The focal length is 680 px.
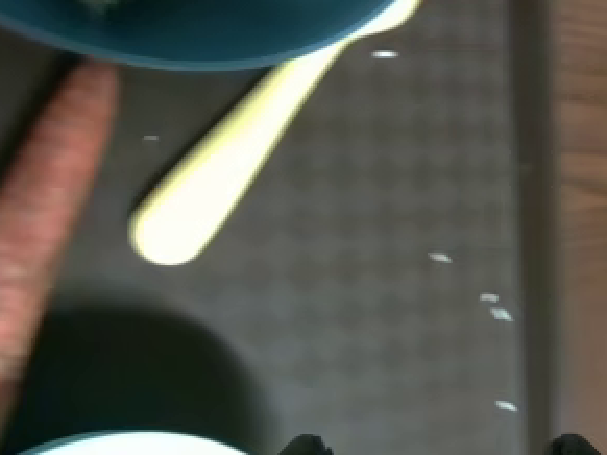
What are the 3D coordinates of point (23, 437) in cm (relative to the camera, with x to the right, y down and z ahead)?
(-8.0, 6.2, 21.6)

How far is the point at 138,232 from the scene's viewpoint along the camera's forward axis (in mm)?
223

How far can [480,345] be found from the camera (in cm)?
28.3

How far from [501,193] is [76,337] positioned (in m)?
0.174

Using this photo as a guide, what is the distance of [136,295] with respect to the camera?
22.9 cm

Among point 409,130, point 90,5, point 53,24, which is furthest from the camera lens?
point 409,130

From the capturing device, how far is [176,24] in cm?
20.6

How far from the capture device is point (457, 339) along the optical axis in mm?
279

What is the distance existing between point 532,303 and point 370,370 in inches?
3.38

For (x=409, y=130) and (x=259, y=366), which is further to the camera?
(x=409, y=130)

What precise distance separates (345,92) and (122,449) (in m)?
0.144

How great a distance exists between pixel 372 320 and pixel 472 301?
4.9cm

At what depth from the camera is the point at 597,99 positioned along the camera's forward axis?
1.033 feet

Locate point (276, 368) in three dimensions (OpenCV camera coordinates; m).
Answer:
(-0.009, 0.050, 0.247)

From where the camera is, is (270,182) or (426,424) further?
(426,424)

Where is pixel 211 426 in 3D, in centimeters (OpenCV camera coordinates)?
(-3.0, 6.7, 23.8)

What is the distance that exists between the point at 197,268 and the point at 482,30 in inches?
6.10

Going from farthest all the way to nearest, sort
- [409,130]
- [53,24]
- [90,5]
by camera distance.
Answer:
[409,130] > [90,5] > [53,24]

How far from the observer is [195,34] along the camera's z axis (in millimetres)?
202

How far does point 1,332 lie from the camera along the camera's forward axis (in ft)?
0.632

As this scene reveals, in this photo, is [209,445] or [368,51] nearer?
[209,445]

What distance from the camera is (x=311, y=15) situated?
0.209 meters

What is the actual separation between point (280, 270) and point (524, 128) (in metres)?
0.128
